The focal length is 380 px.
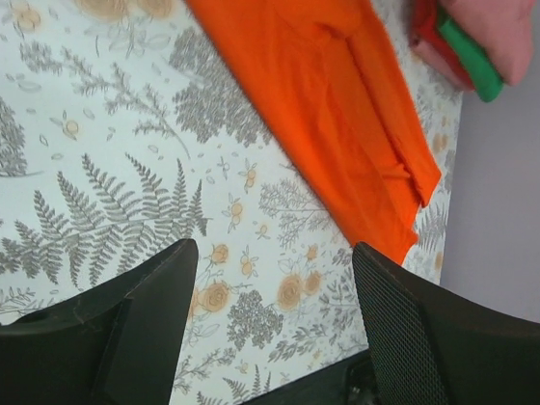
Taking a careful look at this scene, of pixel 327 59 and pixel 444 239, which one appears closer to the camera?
pixel 327 59

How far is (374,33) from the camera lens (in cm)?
47.7

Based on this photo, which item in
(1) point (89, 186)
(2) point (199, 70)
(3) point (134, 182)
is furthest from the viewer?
(2) point (199, 70)

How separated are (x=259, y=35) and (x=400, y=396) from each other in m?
0.324

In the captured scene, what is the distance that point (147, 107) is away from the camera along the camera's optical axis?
0.280m

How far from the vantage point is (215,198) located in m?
0.335

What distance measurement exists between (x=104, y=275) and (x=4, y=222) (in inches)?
2.87

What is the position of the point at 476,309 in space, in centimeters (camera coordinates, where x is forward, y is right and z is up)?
(8.1, 4.5, -2.3)

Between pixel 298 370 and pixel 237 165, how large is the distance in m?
0.262

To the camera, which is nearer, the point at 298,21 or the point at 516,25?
the point at 298,21

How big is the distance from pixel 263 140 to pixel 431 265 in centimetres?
51.7

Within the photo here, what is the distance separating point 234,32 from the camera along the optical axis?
1.051ft

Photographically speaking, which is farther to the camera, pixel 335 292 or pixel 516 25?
pixel 516 25

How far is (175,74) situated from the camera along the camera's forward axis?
295 millimetres

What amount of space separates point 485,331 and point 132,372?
74 millimetres

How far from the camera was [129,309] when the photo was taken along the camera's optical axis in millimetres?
85

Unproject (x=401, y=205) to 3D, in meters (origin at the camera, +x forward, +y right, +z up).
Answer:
(0.602, 0.211, -0.005)

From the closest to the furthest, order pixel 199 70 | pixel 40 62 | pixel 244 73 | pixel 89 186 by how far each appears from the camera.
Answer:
pixel 40 62, pixel 89 186, pixel 199 70, pixel 244 73

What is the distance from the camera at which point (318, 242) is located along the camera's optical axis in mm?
453

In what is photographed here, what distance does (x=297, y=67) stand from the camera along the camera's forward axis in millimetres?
380

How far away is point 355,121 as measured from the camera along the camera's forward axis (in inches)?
18.77

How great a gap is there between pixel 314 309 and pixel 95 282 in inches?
10.75

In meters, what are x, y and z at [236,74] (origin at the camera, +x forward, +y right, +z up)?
(0.333, -0.029, 0.113)
